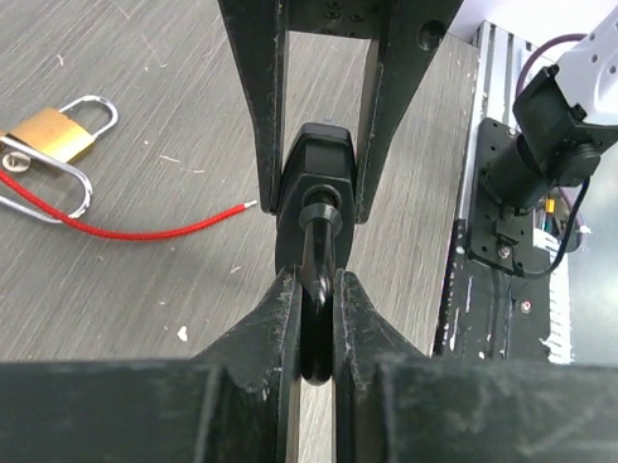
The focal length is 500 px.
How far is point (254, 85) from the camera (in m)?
0.161
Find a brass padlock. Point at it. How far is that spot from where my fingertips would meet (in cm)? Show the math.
Where the fingertips would meet: pixel (313, 279), depth ≈ 14.9 cm
Brass padlock: pixel (49, 131), depth ≈ 37.8 cm
Forward = object depth − fingertip depth = 37.8 − 14.9 = 22.9 cm
Right of the fingertips ≈ -20.7 cm
Down from the fingertips ≈ -8.7 cm
Total distance = √(forward² + right² + down²) = √(22.9² + (-20.7)² + (-8.7)²) = 32.1 cm
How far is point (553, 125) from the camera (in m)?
0.411
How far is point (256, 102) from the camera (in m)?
0.165
